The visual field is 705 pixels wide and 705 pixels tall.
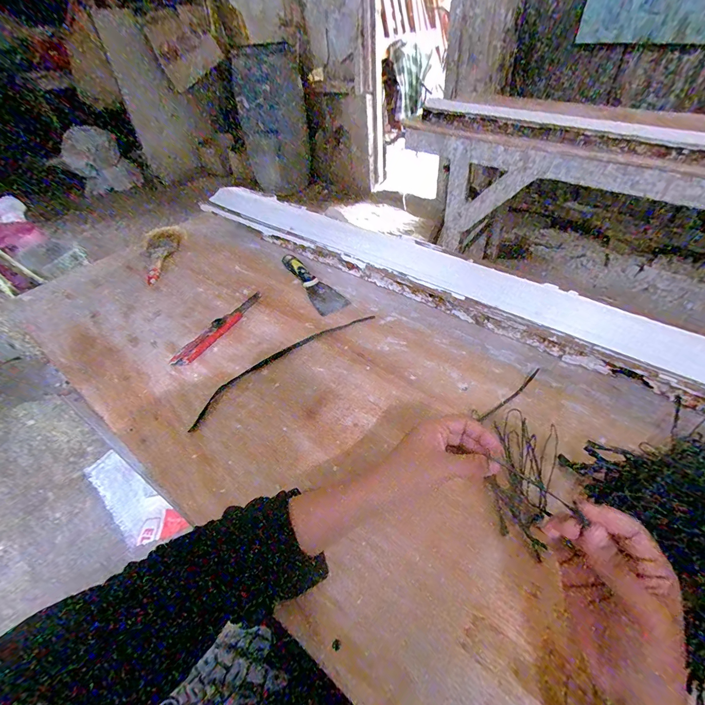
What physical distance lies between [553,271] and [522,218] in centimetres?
36.7

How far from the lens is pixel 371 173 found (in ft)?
8.65

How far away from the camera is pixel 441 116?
128.4 centimetres

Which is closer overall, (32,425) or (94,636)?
(94,636)

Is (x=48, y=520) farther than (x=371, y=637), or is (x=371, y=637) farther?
(x=48, y=520)

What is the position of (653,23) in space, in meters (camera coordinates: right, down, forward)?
(1.201, -1.312, 1.438)

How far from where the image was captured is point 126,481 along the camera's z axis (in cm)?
124.4

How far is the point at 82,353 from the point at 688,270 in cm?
245.5

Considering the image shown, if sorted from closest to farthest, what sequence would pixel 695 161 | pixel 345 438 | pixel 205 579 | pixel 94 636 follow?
pixel 94 636 < pixel 205 579 < pixel 345 438 < pixel 695 161

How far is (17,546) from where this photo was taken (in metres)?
1.15

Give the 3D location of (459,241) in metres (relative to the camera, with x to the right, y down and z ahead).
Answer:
(0.443, -0.458, 1.489)

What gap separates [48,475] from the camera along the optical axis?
134.7 cm

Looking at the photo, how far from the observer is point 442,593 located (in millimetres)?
334

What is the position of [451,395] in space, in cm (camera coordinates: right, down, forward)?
(13.3, 5.8, 48.5)

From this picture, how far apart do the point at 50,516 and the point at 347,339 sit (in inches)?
51.15

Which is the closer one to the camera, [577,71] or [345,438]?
[345,438]

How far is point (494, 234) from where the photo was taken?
2080 millimetres

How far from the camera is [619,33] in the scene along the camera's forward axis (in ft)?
4.93

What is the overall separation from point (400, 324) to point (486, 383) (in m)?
0.17

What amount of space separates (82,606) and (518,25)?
2249 millimetres

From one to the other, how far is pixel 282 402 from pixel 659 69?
2.15 meters

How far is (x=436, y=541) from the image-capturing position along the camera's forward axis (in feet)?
1.19

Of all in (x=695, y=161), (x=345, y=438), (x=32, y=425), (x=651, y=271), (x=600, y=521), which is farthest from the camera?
(x=651, y=271)
